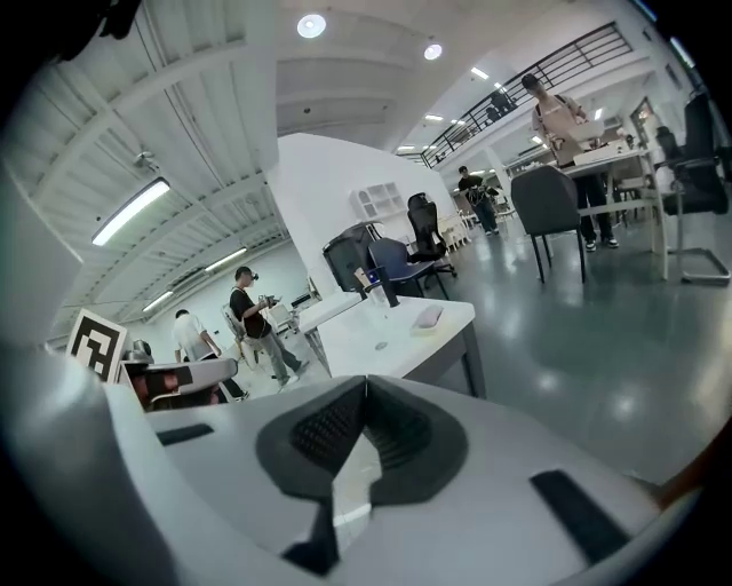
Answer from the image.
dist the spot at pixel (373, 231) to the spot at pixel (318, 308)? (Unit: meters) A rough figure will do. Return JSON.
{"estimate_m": 1.0}
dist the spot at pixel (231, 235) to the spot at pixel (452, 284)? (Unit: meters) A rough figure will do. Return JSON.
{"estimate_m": 4.2}
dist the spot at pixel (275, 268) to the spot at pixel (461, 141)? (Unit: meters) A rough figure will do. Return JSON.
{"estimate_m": 6.7}
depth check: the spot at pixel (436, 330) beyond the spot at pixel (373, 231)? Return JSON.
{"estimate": false}
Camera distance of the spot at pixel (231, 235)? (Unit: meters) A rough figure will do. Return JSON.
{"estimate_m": 3.1}
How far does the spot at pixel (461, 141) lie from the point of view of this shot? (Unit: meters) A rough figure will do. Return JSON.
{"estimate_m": 4.0}
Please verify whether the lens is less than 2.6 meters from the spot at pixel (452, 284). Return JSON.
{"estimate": true}
